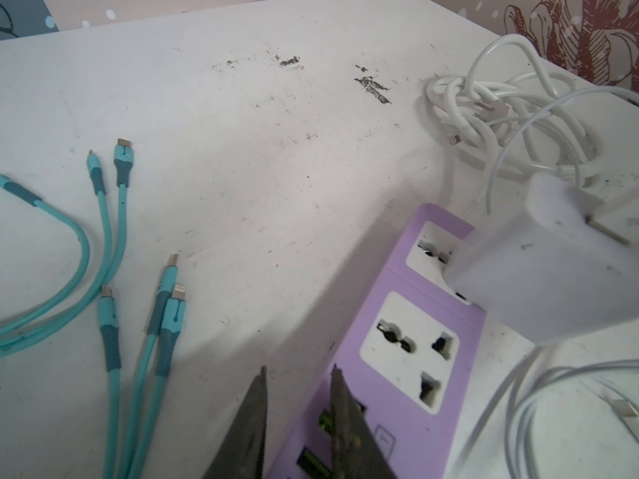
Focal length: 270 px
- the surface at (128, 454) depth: 10cm.
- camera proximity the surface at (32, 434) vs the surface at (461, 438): The surface at (32, 434).
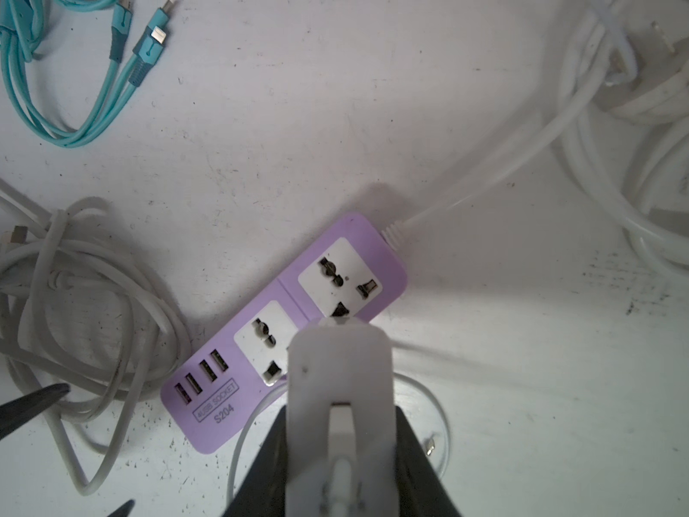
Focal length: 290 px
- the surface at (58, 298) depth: 22cm.
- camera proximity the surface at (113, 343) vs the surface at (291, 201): The surface at (291, 201).
